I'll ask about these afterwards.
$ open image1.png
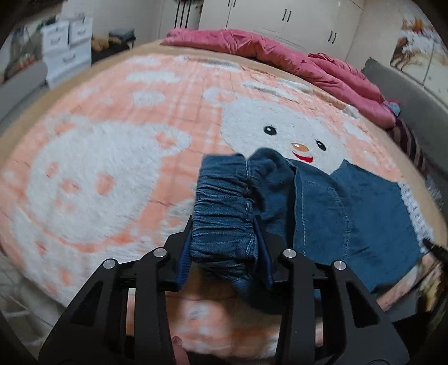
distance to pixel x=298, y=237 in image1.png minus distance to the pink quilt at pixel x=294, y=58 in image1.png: -63.2 centimetres
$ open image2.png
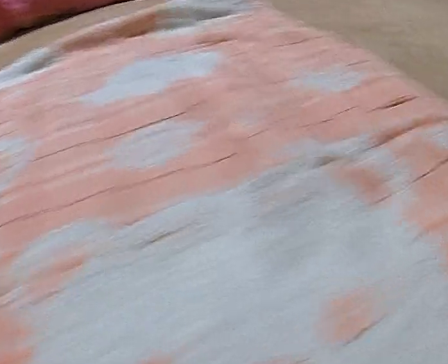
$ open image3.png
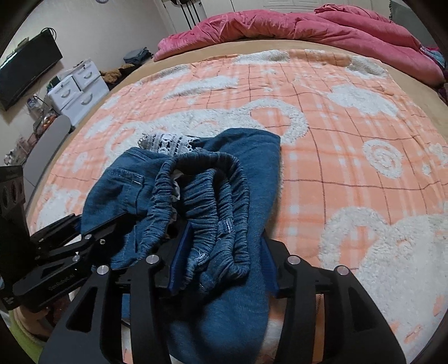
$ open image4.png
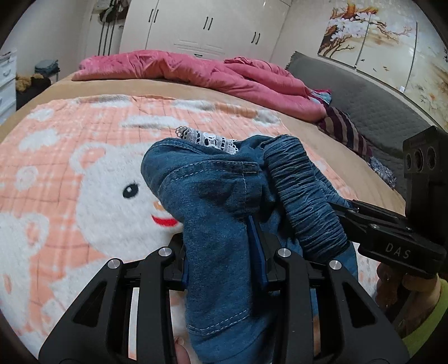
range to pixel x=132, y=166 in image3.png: 14.3 centimetres
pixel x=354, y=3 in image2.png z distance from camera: 54.4 centimetres
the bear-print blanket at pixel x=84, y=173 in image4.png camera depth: 21.8 centimetres
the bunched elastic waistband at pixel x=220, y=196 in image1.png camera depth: 11.5 centimetres
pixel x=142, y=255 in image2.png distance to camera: 20.4 centimetres
